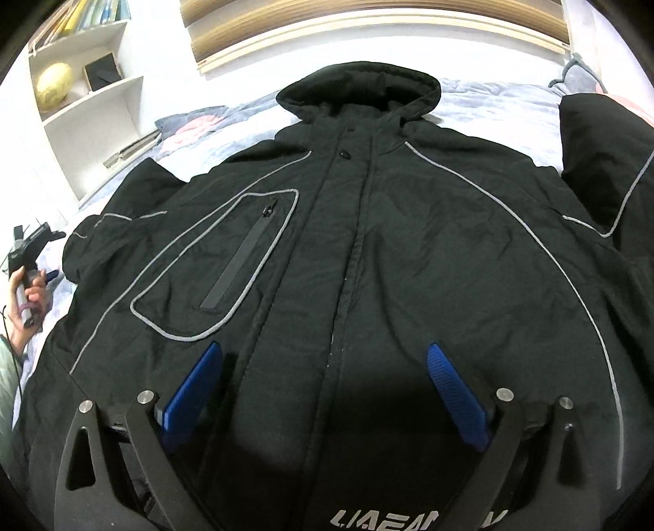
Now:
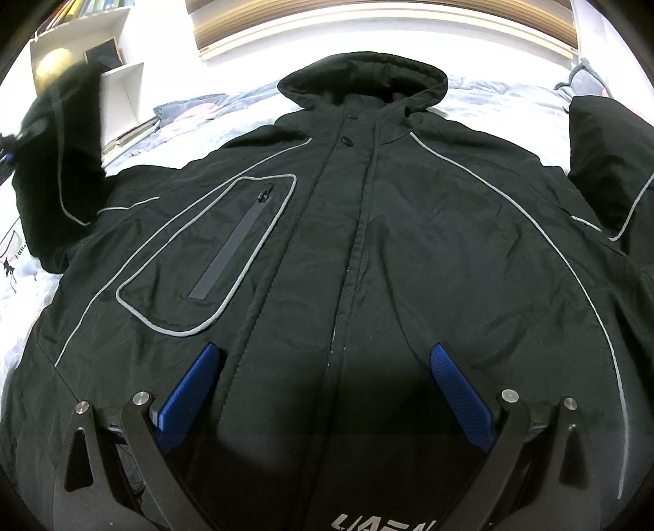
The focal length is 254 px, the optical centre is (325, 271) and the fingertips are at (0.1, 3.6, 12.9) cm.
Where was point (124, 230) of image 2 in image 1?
[134, 245]
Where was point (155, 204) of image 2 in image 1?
[164, 220]
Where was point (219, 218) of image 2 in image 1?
[227, 233]
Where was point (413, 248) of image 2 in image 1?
[407, 255]
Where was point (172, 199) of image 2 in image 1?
[180, 215]
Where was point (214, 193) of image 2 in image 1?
[221, 210]
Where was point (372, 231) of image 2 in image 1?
[369, 241]
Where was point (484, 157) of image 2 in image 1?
[477, 161]
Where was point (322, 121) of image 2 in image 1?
[320, 134]
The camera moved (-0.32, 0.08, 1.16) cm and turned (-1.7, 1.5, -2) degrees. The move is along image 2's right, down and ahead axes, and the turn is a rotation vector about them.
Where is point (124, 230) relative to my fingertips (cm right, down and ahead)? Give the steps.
Match in image 1: (134, 245)
Lens distortion: too large to triangulate
Depth by eye ≈ 19.9 cm
Right of the camera ≈ -20.9 cm
Down from the camera ≈ -4.3 cm
Offset = (right, down, depth) − fingertips = (-20.9, -4.3, 19.9) − (0.1, 3.6, 12.9) = (-21.0, -7.9, 7.0) cm
Between the fingers? no
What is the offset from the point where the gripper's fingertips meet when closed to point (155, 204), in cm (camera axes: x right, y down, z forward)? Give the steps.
Match in image 1: (164, 220)
Lens distortion: too large to triangulate
Depth by eye ≈ 22.6 cm
Right of the camera ≈ -18.6 cm
Down from the camera ≈ -7.5 cm
Offset = (right, down, depth) − fingertips = (-18.6, -7.5, 22.6) − (0.1, 3.6, 12.9) = (-18.7, -11.1, 9.7) cm
Between the fingers? no
